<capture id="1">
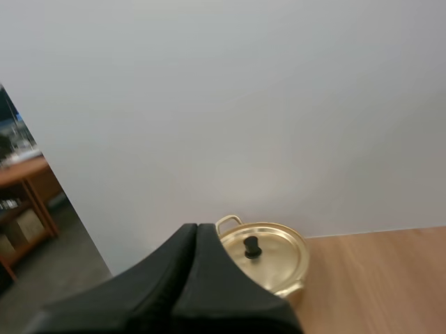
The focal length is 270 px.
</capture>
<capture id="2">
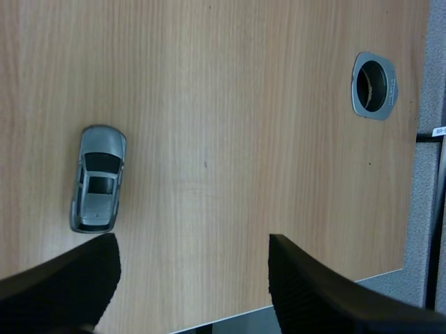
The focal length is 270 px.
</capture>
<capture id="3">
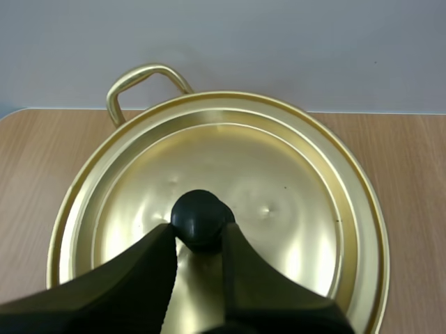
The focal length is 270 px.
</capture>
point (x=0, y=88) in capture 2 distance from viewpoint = 14.9 cm
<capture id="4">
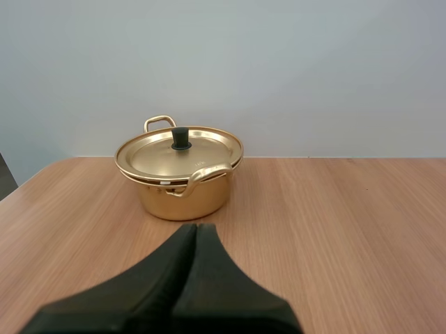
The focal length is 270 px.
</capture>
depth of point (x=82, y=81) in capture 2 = 16.7 cm
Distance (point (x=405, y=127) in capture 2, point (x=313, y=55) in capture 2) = 17.2 cm
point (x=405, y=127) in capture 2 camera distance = 33.4 cm
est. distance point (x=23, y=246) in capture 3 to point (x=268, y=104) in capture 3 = 24.2 cm
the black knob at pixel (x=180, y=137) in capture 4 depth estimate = 35.5 cm
